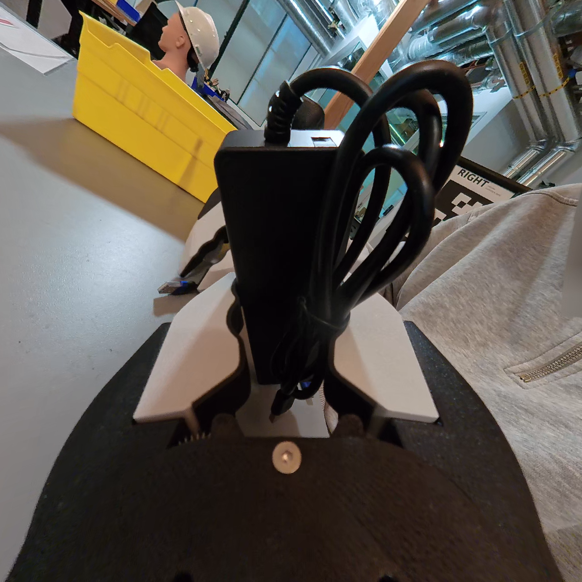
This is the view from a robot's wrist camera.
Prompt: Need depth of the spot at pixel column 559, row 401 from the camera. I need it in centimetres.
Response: 20.3 centimetres

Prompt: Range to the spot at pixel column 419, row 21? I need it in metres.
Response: 2.404 metres

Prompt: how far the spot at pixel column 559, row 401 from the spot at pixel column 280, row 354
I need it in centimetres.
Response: 25.2 centimetres

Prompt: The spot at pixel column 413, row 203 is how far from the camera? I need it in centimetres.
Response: 6.2 centimetres

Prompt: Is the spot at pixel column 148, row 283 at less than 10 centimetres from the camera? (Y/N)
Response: N

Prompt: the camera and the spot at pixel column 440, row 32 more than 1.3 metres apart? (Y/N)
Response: Y

